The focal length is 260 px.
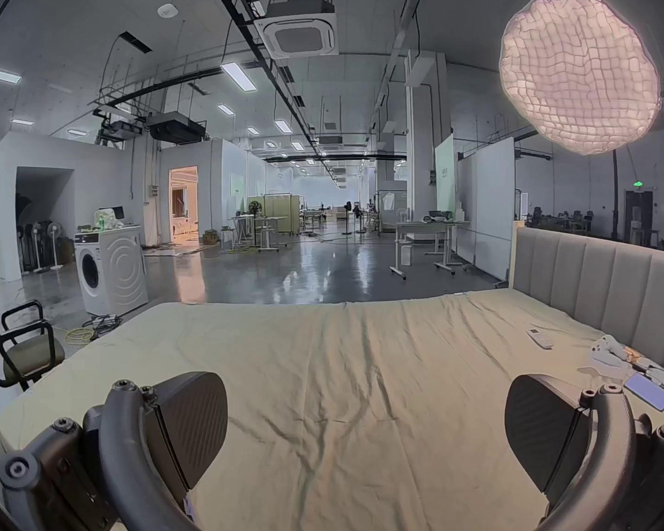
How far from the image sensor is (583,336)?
0.649 metres

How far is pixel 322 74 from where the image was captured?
247.27 inches

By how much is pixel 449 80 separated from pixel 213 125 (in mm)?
6926

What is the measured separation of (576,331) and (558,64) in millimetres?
1189

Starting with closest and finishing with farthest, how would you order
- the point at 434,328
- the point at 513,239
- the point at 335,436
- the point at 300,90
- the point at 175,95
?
the point at 335,436 < the point at 434,328 < the point at 513,239 < the point at 175,95 < the point at 300,90

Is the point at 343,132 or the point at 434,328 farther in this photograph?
the point at 343,132

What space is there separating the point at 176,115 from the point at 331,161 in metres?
4.543

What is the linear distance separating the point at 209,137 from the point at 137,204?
2828 millimetres

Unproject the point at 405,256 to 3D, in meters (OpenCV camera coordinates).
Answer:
(1.164, -0.142, 4.087)

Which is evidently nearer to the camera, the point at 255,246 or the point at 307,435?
the point at 307,435

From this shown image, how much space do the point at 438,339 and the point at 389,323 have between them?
22.5 cm

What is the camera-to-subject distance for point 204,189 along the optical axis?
21.932 feet

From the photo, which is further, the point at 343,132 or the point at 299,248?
the point at 343,132

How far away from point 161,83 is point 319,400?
6.238 meters

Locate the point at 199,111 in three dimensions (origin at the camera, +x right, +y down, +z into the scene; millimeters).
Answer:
(-3979, -4302, 6234)

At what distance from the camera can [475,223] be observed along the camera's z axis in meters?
3.521

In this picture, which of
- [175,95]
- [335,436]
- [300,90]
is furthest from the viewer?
[300,90]

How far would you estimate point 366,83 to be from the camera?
637.8 cm

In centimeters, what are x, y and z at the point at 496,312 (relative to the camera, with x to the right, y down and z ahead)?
(70.9, 21.9, 99.1)

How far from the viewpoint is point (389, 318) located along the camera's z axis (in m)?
1.072

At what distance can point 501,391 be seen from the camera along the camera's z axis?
539 millimetres

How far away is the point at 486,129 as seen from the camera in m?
6.374

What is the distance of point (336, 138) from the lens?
7527 millimetres
